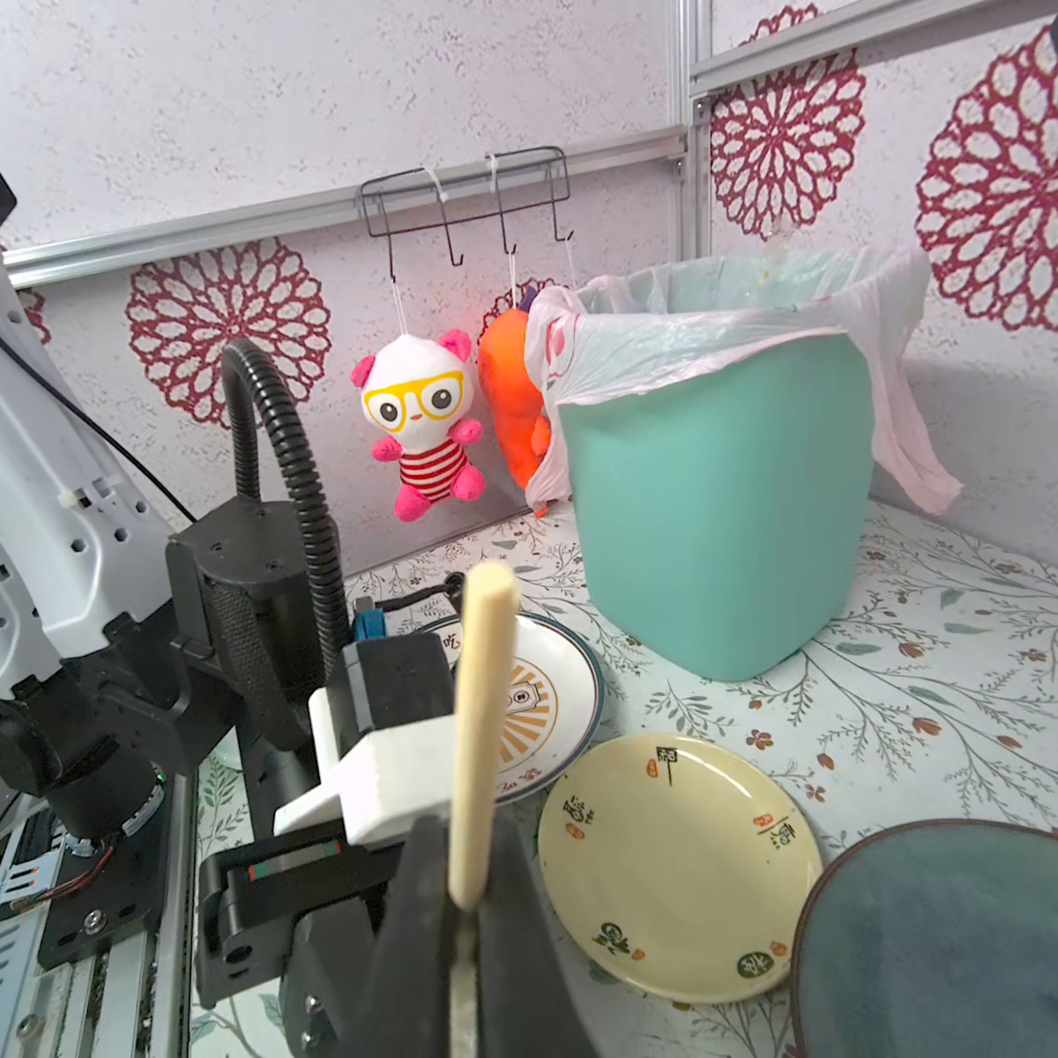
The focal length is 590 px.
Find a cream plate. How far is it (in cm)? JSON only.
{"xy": [674, 843], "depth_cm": 35.5}
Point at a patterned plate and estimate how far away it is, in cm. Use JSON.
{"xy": [551, 696], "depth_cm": 47.1}
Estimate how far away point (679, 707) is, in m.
0.445
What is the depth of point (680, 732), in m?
0.426
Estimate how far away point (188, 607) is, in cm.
24.6
